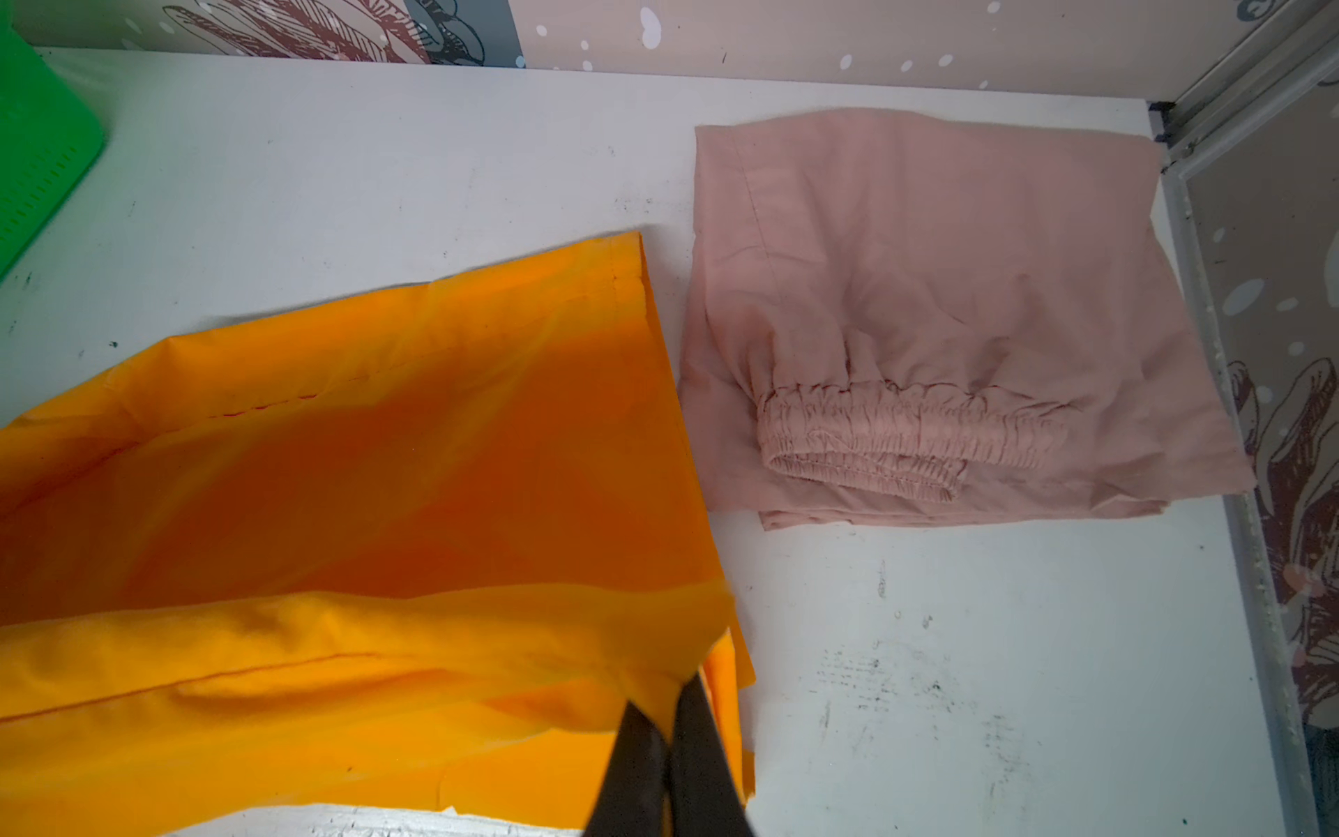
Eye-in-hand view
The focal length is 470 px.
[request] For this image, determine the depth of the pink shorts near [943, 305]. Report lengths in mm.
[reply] Approx. 301mm
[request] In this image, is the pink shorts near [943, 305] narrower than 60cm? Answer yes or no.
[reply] Yes
